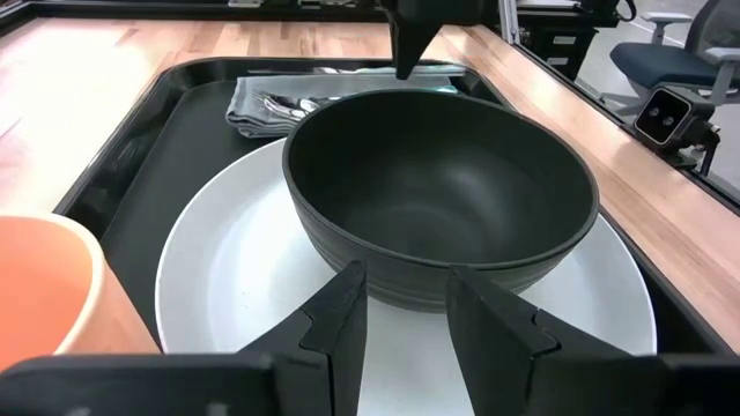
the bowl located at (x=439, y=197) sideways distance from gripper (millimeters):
right 33
